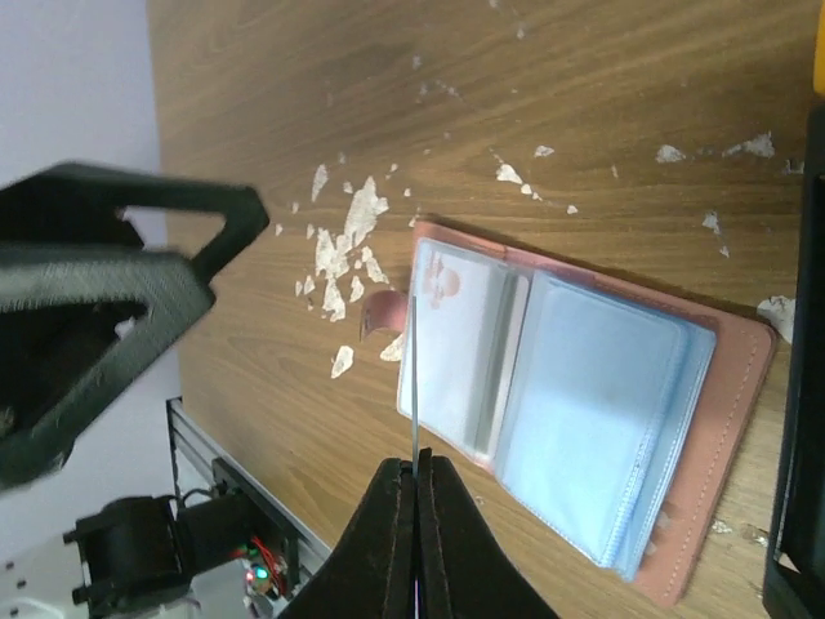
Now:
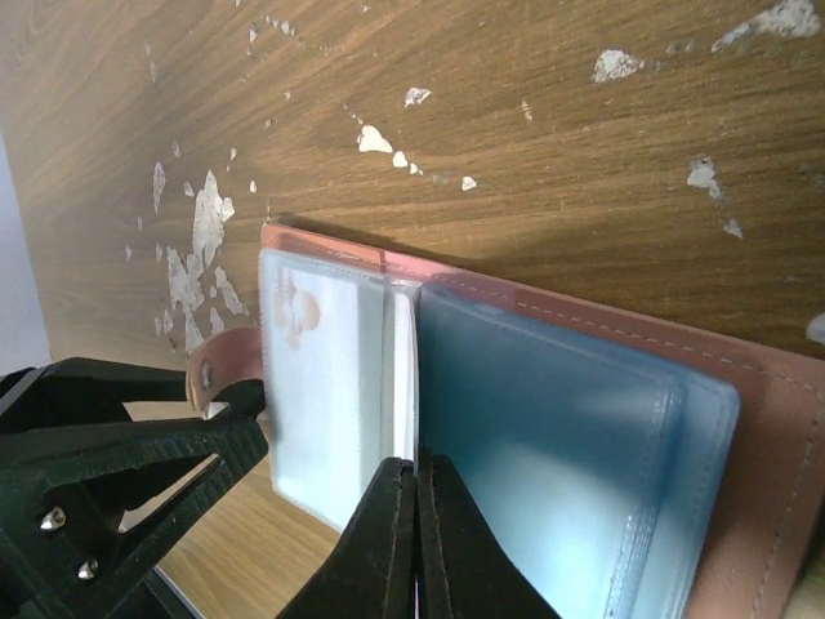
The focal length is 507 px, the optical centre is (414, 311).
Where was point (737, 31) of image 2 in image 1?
[735, 148]
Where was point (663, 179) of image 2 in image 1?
[689, 221]
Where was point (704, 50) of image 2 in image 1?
[718, 155]
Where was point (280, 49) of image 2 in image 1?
[445, 104]
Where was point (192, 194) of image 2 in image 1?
[351, 191]
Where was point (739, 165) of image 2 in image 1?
[730, 218]
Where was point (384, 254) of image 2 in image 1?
[507, 248]
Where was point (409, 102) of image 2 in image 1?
[538, 154]
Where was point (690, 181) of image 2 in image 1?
[704, 223]
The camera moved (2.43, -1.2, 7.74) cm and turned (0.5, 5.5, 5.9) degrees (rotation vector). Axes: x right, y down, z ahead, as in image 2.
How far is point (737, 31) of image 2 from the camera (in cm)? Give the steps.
Match in image 1: (735, 148)
Lens distortion: small
Corrected for the turn = (735, 148) rotated by (-0.5, -5.5, -5.9) degrees = (653, 133)
Disparity in y = 133 - 31 = 102 px
Pixels from centre = 133 - 311 = -178 px
Depth = (focal length * move down - pixels from centre * move ahead) / disparity = (507 * (-1.2) - (-178) * 7.74) / 102 = (-608.4 - (-1377.72)) / 102 = 769.32 / 102 = 7.5 cm
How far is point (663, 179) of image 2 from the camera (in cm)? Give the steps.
Match in image 1: (689, 221)
Lens distortion: small
Corrected for the turn = (689, 221) rotated by (-0.5, -5.5, -5.9) degrees = (619, 205)
Disparity in x = 619 - 663 = -44 px
Pixels from centre = 619 - 414 = 205 px
Depth = (focal length * move right - pixels from centre * move ahead) / disparity = (507 * 2.43 - 205 * 7.74) / (-44) = (1232.01 - 1586.7) / (-44) = -354.69 / (-44) = 8.1 cm
